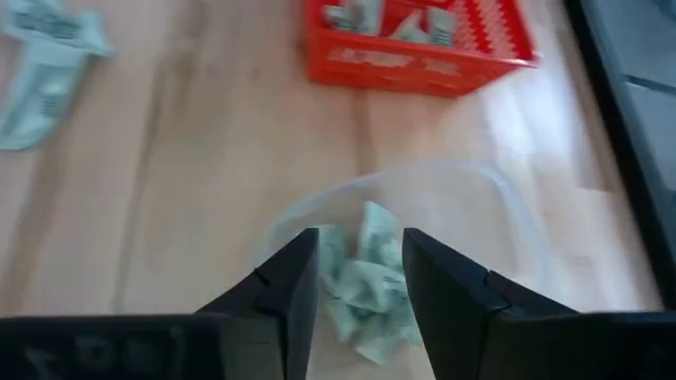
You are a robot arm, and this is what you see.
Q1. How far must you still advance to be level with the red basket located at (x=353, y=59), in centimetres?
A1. Approximately 11.6 cm.

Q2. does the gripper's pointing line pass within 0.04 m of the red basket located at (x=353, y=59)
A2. No.

